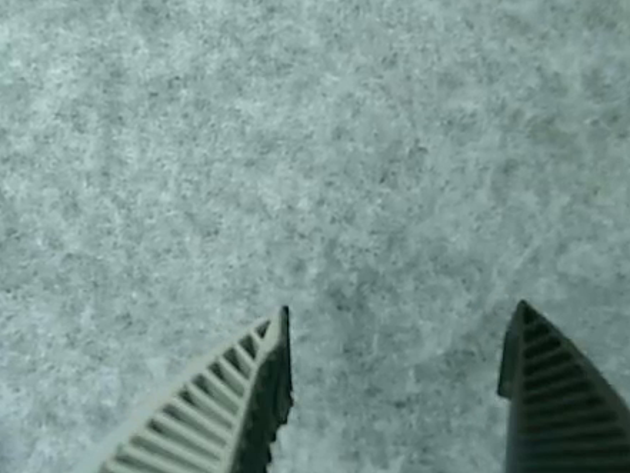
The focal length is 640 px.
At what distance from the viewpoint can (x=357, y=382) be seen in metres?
0.146

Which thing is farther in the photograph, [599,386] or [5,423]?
[5,423]

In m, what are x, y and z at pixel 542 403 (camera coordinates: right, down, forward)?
(0.036, 0.026, 0.099)

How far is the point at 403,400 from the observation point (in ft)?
0.475

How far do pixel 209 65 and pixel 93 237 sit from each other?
49 mm

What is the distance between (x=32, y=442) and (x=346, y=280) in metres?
0.081

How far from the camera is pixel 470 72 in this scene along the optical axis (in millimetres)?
149

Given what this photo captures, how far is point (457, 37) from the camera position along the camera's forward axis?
0.150 metres

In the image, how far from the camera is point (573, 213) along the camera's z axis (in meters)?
0.144

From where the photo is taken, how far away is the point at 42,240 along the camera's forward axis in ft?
0.508

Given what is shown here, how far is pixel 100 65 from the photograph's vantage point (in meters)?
0.156

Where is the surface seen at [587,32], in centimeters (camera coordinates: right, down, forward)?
(6.4, -4.8, 14.8)

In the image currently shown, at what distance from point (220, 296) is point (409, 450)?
5.5 cm

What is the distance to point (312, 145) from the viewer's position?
150 millimetres

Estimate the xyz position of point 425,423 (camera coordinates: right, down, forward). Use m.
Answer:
(0.025, 0.042, 0.144)

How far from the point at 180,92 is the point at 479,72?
0.229ft

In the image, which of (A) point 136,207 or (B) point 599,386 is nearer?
(B) point 599,386

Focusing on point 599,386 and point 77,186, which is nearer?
point 599,386

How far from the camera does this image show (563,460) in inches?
3.43
